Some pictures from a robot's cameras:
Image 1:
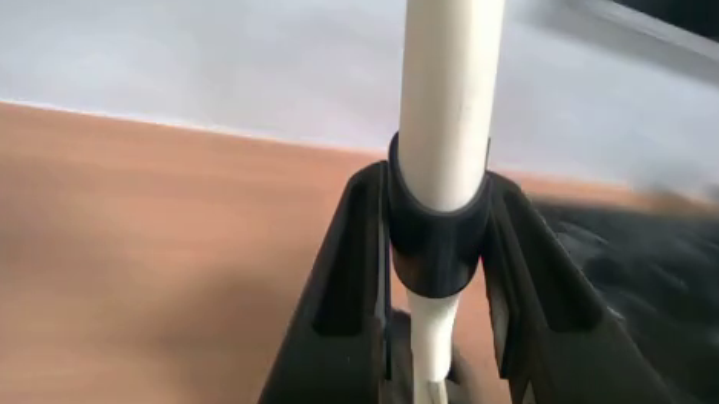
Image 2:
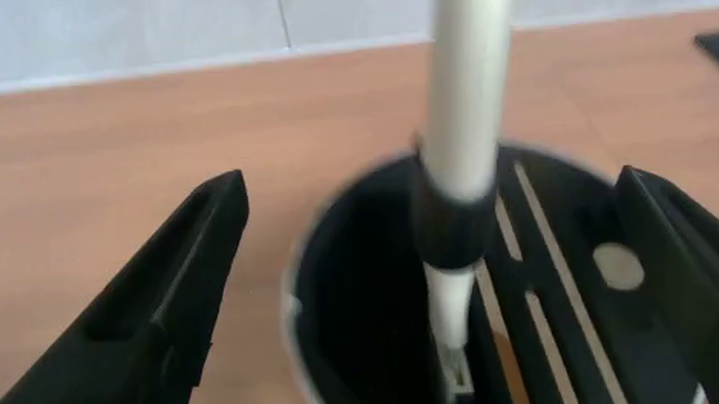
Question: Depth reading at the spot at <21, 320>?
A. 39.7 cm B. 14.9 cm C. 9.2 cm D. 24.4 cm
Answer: A.

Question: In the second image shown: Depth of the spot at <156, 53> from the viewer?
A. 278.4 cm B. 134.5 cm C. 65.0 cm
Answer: C.

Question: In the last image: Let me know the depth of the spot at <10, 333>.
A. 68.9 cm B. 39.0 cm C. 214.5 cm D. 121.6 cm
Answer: B.

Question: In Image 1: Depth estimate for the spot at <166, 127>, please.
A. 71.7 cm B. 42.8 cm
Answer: A.

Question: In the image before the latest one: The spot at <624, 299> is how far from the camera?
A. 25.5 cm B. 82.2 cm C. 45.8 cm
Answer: B.

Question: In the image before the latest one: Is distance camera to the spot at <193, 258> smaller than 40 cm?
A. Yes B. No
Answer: B.

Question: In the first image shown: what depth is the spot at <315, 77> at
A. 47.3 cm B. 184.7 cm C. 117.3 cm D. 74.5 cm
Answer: D.

